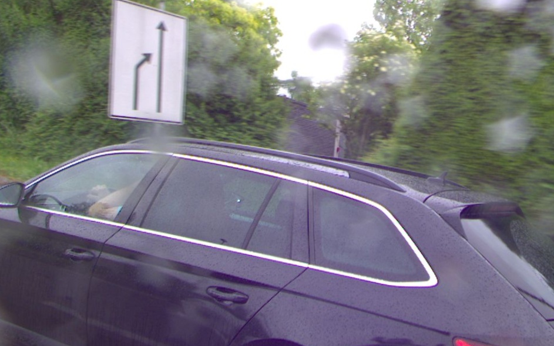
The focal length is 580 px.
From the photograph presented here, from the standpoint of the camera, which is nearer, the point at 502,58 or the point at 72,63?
the point at 502,58

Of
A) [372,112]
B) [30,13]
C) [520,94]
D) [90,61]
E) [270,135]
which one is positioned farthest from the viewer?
[372,112]

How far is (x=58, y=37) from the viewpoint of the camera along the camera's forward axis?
1227cm

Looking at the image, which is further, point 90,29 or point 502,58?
point 90,29

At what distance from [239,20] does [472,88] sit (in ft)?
43.3

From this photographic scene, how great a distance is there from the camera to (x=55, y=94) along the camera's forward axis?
1163cm

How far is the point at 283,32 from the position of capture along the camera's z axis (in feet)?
70.4

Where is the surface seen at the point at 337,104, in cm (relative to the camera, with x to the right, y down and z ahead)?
(162, -173, 1510)

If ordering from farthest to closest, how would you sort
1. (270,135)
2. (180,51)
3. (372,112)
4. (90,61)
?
(372,112) > (270,135) > (90,61) > (180,51)

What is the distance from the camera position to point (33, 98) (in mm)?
12396

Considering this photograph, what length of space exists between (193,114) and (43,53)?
3692mm

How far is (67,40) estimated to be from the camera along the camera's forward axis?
12005 millimetres

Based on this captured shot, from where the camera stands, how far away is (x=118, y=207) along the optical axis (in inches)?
141

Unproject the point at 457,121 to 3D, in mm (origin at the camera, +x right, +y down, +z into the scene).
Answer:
(1925, -536, 5980)

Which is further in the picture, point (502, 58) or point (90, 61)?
point (90, 61)

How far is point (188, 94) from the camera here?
10.8 meters

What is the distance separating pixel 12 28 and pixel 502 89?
10218 millimetres

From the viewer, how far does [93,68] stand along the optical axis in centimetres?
1088

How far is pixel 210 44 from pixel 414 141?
5913mm

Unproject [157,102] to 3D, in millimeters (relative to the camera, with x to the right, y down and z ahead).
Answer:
(-1688, -995, 8619)

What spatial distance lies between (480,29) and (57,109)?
25.0 ft

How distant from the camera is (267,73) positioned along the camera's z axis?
43.1 ft

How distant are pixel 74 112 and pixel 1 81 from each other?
2.56m
